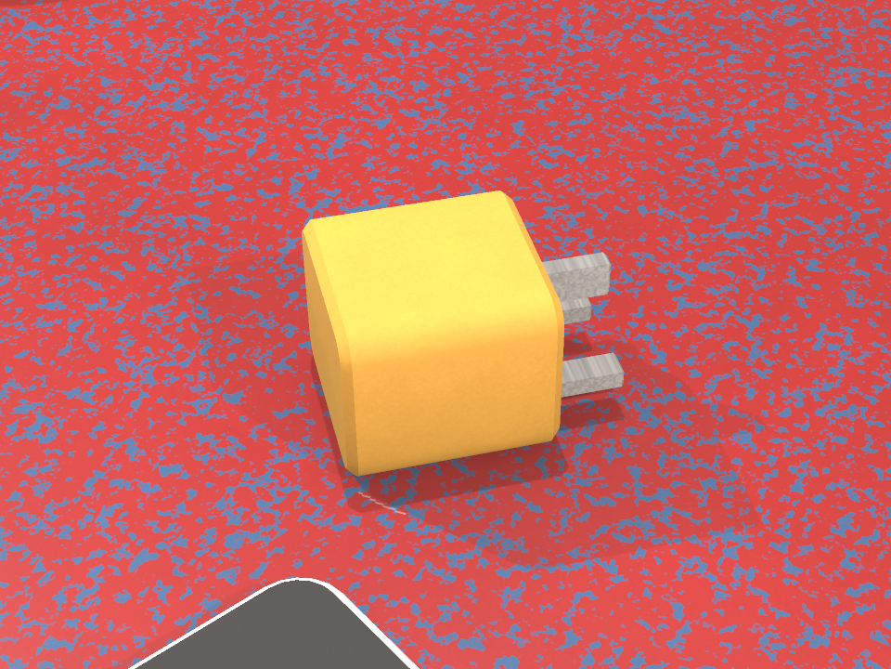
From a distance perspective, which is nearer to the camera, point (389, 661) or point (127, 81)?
point (389, 661)

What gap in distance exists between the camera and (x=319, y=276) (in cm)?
33.1

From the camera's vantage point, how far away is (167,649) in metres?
0.30

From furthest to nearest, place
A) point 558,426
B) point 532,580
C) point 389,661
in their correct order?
point 558,426, point 532,580, point 389,661

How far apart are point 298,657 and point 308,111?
187 mm

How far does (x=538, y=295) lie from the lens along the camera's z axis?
323 mm

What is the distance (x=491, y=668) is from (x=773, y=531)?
2.54 inches

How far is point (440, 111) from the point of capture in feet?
1.45

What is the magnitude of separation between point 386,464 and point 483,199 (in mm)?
58

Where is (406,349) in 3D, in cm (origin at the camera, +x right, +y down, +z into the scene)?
(-0.7, 0.3, 31.7)

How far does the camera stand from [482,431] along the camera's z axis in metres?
0.34

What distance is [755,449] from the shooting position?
1.131 ft

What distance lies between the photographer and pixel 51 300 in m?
0.38

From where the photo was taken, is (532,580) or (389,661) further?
(532,580)

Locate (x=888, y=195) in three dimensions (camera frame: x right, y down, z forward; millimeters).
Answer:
(108, -34, 411)

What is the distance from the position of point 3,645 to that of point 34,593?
0.01m

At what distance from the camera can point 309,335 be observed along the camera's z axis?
0.37 metres

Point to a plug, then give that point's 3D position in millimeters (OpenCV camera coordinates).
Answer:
[445,331], at (0, -1, 318)
